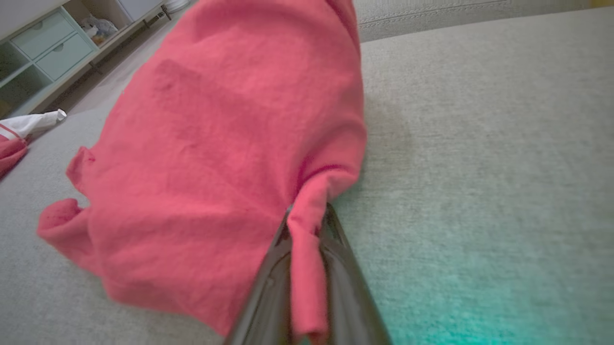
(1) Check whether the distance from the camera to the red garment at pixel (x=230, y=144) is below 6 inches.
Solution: Yes.
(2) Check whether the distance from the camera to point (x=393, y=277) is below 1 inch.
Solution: No.
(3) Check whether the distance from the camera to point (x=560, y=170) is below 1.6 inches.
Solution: No.
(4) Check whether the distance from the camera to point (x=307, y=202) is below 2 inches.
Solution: No.
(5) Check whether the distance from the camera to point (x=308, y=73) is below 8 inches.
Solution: Yes.
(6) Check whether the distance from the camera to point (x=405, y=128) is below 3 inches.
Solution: No.
